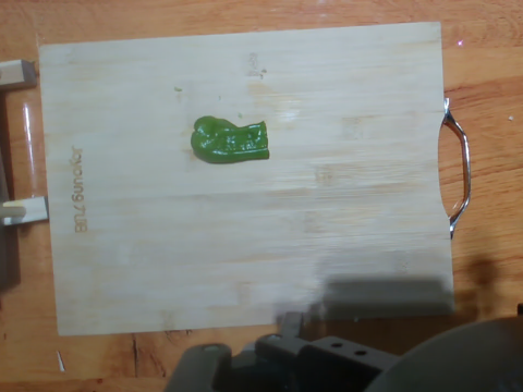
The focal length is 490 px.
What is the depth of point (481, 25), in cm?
42.2
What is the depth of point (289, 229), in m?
0.412
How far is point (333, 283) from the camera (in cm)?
41.4
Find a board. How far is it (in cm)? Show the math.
Position in the image: (199, 244)
Edges: (48, 190), (437, 168)
Size in the image = sqrt((437 - 48)^2 + (190 - 168)^2) = 390 px
Actual size ≈ 32.4 cm
Distance from the camera = focal length * actual size / size in the image = 490 * 32.4 / 390 = 40.7 cm
